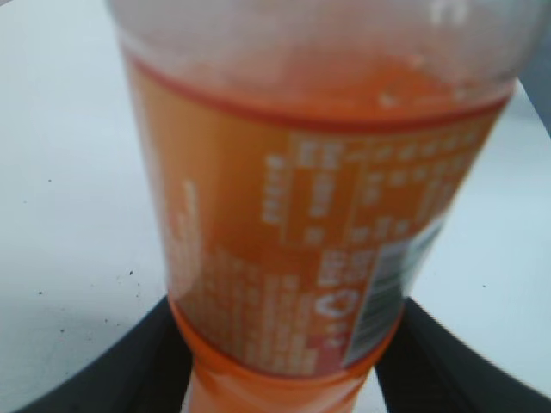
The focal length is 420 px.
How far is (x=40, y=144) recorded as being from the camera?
0.255m

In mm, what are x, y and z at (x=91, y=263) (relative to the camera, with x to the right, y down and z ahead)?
(-83, 32, 192)

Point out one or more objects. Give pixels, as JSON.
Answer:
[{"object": "bottle", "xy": [301, 215]}]

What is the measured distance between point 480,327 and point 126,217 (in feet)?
0.566

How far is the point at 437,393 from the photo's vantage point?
0.077 m

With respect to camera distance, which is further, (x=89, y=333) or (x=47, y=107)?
(x=47, y=107)

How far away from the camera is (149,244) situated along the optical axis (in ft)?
0.665

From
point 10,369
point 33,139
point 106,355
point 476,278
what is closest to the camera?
point 106,355

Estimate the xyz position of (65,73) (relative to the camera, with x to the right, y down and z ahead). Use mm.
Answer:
(-159, -90, 323)

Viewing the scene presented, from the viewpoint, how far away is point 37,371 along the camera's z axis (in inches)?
6.06

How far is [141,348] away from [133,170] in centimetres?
17.3

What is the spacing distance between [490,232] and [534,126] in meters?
0.127

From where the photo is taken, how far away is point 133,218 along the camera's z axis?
0.705ft

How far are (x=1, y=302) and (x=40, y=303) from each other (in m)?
0.016

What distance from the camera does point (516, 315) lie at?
189 mm

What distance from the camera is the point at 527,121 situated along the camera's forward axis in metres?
0.311

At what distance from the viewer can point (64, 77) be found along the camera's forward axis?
12.53 inches
